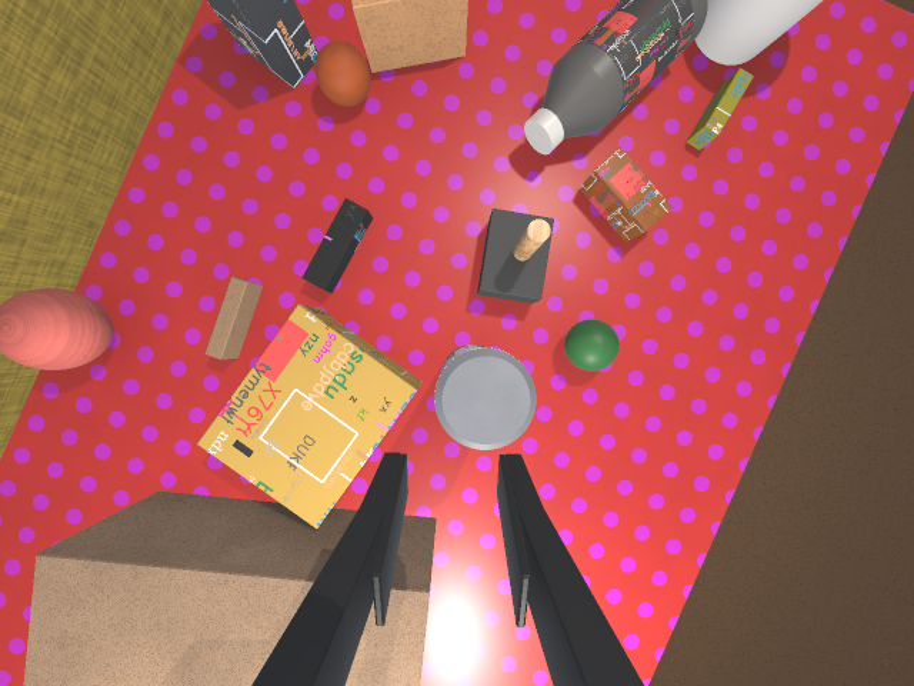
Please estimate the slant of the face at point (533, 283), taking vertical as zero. 90°
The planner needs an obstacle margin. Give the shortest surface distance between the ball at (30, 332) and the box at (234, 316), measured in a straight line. 7.9 centimetres
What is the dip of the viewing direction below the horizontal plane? 89°
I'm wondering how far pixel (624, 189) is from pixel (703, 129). 9.2 centimetres
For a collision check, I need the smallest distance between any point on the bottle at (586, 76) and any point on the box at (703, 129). 4.5 centimetres
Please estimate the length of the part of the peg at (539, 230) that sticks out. 5.3 centimetres
